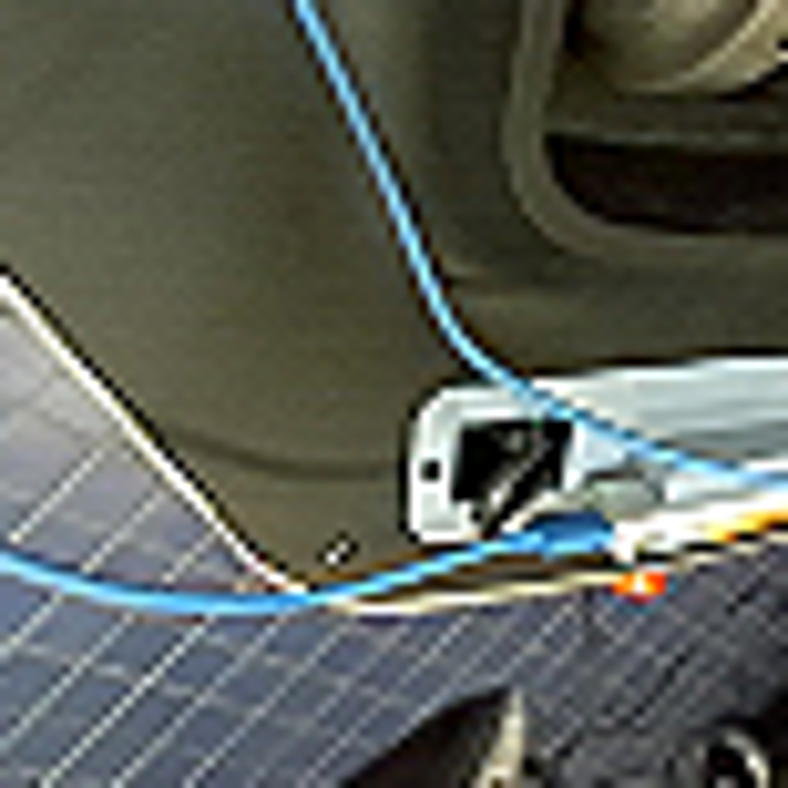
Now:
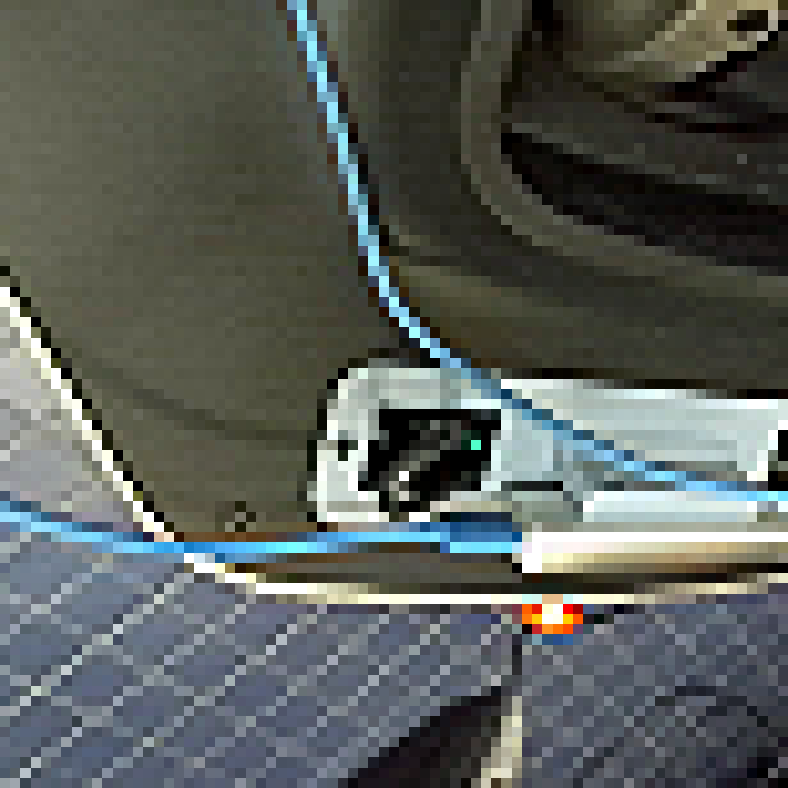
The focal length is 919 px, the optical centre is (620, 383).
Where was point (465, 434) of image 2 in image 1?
[544, 444]
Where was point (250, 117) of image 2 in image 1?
[300, 180]
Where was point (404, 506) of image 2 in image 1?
[497, 517]
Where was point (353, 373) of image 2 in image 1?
[430, 403]
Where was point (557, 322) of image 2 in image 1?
[616, 318]
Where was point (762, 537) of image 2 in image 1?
out of view
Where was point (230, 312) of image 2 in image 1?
[308, 367]
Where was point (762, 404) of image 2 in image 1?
out of view
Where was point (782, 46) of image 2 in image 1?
out of view
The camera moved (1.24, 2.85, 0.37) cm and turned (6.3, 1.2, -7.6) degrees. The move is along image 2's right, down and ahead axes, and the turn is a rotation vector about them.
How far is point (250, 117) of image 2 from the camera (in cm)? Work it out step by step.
In image 1: (300, 180)
Lens distortion: small
Corrected for the turn = (300, 180) rotated by (-6.3, -1.2, 7.6) degrees = (308, 242)
Shift in y = 242 - 117 = 125 px
Pixels from centre = 242 - 383 = -141 px
Depth = (focal length · move down - pixels from centre · move ahead) / shift = (919 · 2.85 - (-141) · 0.37) / 125 = (2619.15 - (-52.17)) / 125 = 2671.32 / 125 = 21.4 cm
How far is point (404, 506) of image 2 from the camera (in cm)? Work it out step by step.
In image 1: (497, 517)
Lens distortion: small
Corrected for the turn = (497, 517) rotated by (-6.3, -1.2, 7.6) degrees = (451, 603)
Shift in y = 603 - 506 = 97 px
Pixels from centre = 603 - 383 = 220 px
Depth = (focal length · move down - pixels from centre · move ahead) / shift = (919 · 2.85 - 220 · 0.37) / 97 = (2619.15 - 81.4) / 97 = 2537.75 / 97 = 26.2 cm
